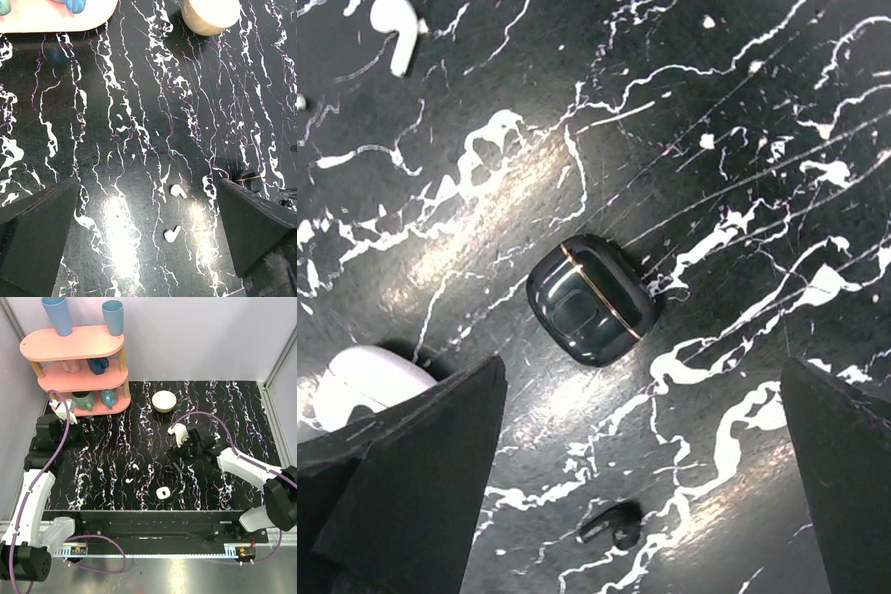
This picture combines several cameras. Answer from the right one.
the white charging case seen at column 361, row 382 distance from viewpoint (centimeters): 21.0
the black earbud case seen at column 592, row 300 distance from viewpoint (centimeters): 19.6
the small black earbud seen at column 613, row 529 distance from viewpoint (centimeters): 22.3
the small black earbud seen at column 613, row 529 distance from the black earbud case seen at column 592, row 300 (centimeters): 10.9
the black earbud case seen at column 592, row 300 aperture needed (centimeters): 4.4
